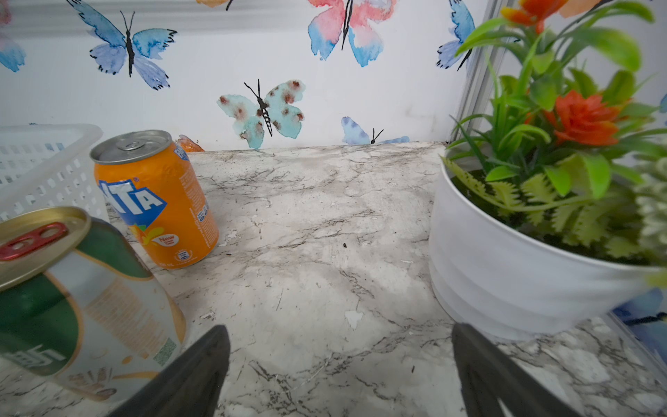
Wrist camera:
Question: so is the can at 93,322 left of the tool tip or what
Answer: yes

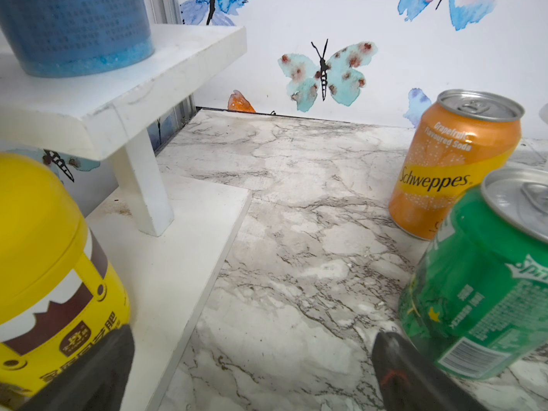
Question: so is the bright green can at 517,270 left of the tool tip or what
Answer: no

